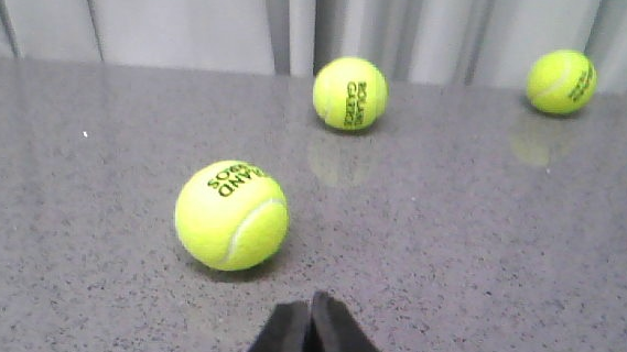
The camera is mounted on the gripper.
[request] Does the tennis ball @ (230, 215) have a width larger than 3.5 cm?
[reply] yes
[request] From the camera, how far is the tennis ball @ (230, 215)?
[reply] 0.305 m
